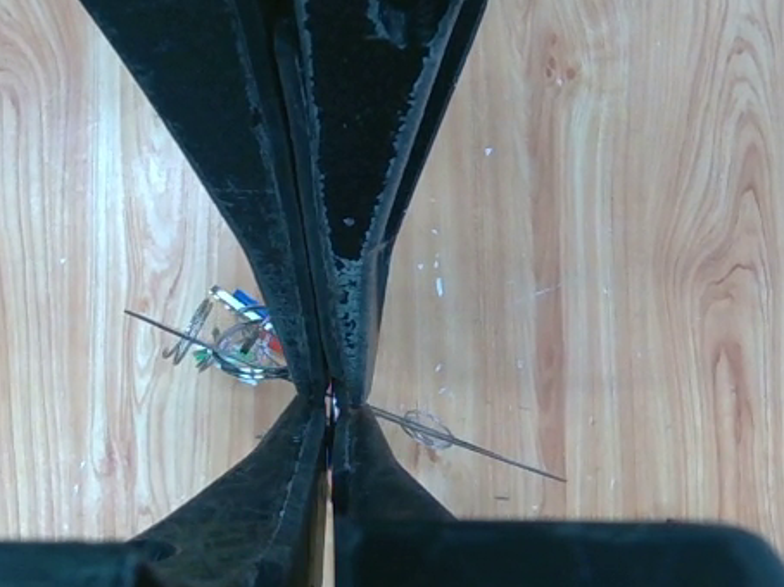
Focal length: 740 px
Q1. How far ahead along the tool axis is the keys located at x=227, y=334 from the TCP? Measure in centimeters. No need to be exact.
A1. Approx. 13 centimeters.

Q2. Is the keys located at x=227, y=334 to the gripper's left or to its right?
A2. Left.

